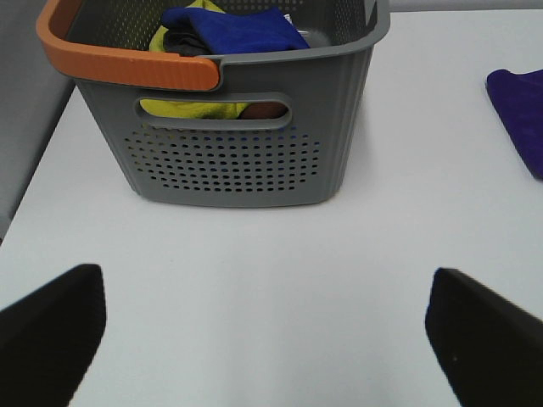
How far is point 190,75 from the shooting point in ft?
0.94

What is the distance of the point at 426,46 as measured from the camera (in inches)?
23.93

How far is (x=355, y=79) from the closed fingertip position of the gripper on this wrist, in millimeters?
220

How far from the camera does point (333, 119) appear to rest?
1.087 ft

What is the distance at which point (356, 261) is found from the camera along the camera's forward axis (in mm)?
393

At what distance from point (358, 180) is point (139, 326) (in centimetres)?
26.1

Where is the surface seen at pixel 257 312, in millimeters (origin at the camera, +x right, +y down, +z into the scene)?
(-11, 112, 367)

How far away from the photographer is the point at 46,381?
91 millimetres

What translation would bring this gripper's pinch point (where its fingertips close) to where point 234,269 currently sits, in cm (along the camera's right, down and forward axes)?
(-3.3, 4.8, 27.5)

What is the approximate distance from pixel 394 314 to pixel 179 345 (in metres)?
0.18

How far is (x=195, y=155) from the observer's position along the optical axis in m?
0.37

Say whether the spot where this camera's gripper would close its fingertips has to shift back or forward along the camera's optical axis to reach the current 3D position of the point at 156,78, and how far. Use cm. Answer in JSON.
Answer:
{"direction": "forward", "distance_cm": 17.2}

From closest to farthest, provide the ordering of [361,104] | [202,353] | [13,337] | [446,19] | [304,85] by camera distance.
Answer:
[13,337] → [304,85] → [202,353] → [361,104] → [446,19]

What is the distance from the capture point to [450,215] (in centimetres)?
42.1

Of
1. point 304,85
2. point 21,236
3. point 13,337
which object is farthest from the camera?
point 21,236

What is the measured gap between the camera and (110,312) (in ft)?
1.20

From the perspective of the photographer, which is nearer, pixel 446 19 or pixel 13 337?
pixel 13 337

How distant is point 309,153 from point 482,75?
338mm

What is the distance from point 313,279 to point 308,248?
33 millimetres

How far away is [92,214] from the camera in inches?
17.46

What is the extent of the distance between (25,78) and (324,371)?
0.44 meters

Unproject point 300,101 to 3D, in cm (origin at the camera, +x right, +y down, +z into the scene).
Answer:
(2.3, -6.3, 31.4)

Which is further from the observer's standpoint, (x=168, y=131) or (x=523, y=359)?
(x=168, y=131)

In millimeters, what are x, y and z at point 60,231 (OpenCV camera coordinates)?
(-214, 47, 432)

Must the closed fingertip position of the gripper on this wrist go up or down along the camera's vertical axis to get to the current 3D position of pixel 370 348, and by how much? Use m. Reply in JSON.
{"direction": "down", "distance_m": 0.101}

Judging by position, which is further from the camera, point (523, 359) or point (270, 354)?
point (270, 354)

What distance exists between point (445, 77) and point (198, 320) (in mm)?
440
